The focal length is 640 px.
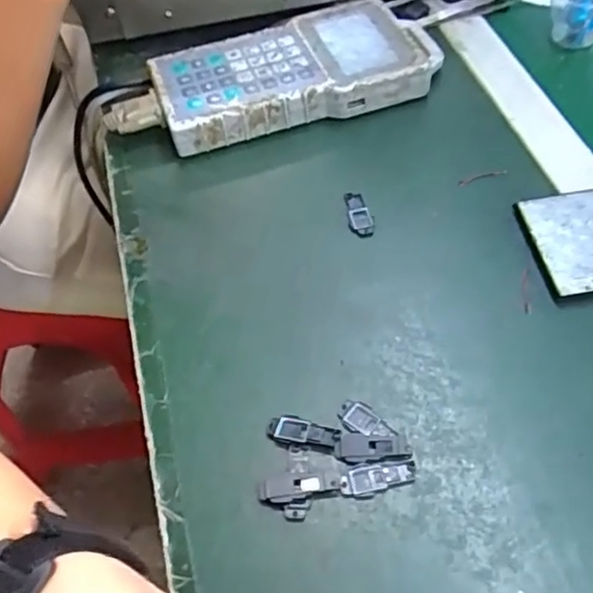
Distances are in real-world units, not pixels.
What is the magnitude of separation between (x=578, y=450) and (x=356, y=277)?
0.17m

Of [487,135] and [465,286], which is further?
[487,135]

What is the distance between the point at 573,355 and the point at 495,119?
0.21m

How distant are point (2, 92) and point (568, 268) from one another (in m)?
0.41

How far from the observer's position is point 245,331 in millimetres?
402

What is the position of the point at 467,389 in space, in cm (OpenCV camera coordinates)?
(9.7, 5.3, 35.8)

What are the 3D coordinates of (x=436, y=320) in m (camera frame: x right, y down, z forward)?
(0.085, 0.015, 0.385)

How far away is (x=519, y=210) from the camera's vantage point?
42.4 centimetres

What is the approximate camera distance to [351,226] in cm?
44.0

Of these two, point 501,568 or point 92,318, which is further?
point 92,318

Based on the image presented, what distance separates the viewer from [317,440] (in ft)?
1.13

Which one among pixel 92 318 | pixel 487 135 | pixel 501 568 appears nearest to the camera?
pixel 501 568

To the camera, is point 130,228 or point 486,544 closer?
point 486,544

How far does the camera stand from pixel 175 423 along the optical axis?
360mm

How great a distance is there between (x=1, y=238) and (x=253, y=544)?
515 mm

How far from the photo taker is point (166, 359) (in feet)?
1.26

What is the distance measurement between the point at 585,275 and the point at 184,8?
39.2cm

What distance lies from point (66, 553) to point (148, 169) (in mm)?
315

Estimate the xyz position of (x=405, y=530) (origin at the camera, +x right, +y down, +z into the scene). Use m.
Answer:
(0.054, 0.117, 0.314)

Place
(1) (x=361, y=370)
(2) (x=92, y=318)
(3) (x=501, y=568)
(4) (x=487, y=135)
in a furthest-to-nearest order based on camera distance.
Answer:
1. (2) (x=92, y=318)
2. (4) (x=487, y=135)
3. (1) (x=361, y=370)
4. (3) (x=501, y=568)

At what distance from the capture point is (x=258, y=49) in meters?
0.52

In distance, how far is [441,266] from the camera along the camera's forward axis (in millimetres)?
413

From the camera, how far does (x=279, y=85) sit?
0.49 meters
